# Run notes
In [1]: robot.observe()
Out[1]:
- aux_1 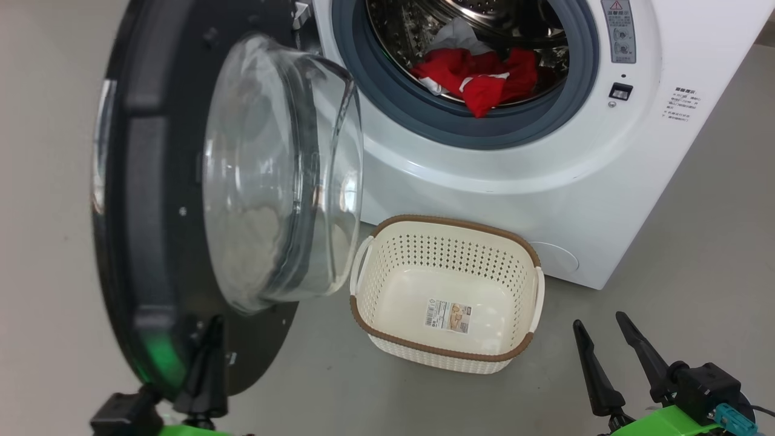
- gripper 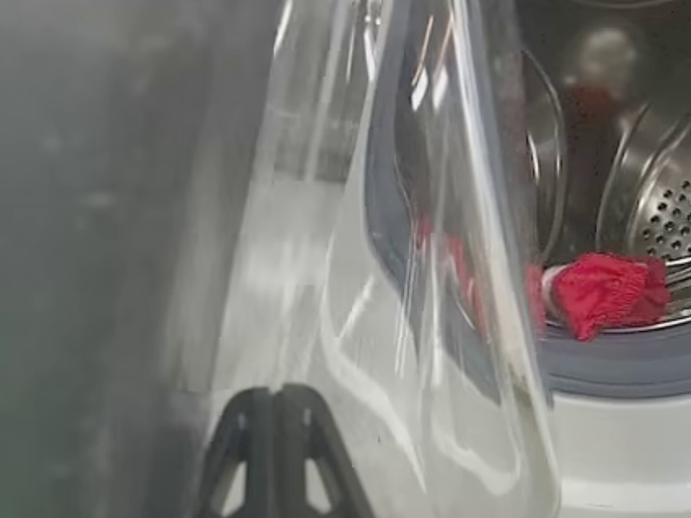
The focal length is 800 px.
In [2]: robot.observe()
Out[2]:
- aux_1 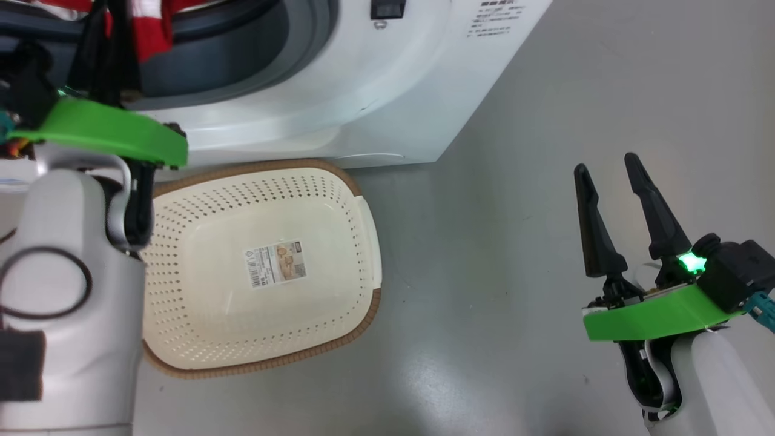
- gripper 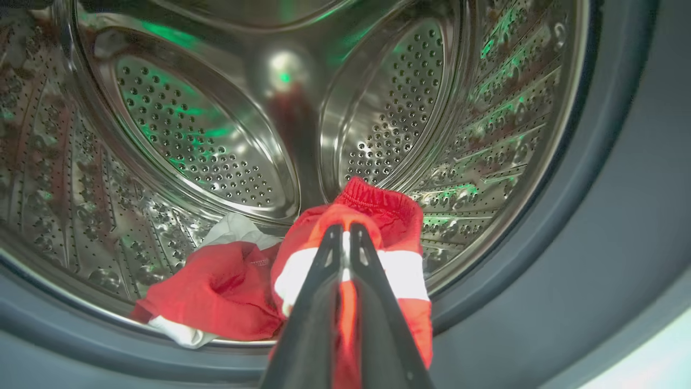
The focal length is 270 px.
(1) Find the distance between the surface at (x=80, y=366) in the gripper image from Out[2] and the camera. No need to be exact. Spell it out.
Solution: one hundred forty-five millimetres
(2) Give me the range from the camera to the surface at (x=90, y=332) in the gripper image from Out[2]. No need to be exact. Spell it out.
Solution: one hundred fifty-nine millimetres
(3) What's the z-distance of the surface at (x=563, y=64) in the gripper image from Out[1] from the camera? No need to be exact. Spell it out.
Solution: seven hundred sixty-four millimetres
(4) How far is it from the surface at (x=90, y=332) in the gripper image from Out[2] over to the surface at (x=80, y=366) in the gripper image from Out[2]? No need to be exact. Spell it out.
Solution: twenty-one millimetres
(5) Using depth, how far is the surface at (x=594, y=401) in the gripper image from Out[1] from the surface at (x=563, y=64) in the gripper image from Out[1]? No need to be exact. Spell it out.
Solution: three hundred fifty-eight millimetres
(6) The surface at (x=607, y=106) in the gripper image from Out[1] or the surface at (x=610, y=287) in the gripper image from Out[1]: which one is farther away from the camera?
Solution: the surface at (x=607, y=106) in the gripper image from Out[1]
